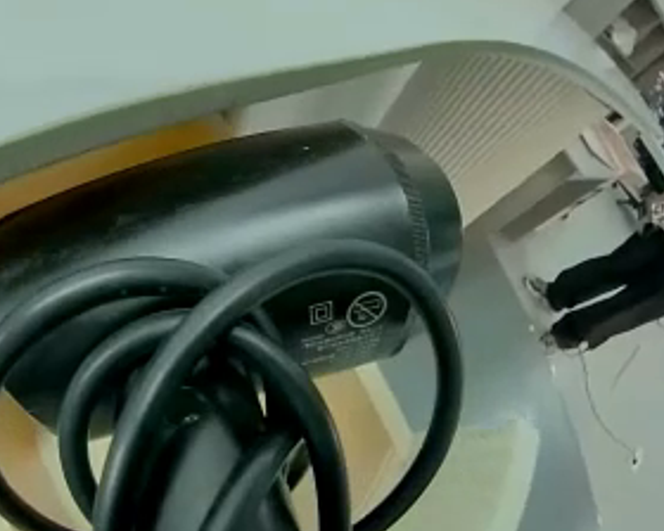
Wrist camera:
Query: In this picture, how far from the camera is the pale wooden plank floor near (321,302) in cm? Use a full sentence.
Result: I'd need a view that shows the pale wooden plank floor, and this one doesn't.
